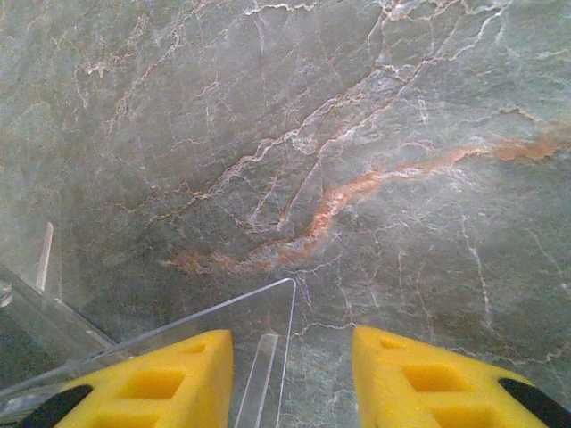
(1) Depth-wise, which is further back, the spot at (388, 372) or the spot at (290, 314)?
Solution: The spot at (290, 314)
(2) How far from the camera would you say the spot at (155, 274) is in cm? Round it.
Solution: 18 centimetres
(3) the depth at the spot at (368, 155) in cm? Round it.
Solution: 11 centimetres
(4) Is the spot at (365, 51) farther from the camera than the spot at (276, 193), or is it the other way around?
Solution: The spot at (276, 193)
